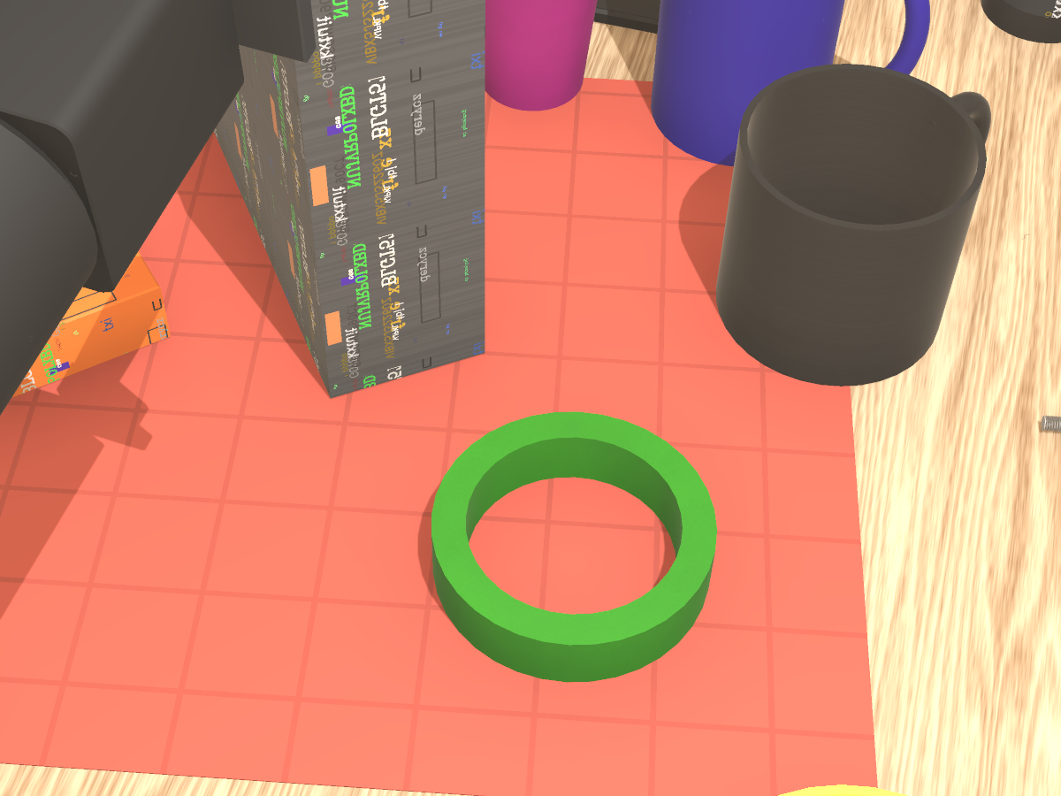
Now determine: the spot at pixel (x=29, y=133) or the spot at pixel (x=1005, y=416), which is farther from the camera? the spot at pixel (x=1005, y=416)
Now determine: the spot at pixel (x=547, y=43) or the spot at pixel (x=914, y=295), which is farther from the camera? the spot at pixel (x=547, y=43)
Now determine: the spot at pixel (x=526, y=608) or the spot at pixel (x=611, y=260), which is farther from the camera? the spot at pixel (x=611, y=260)
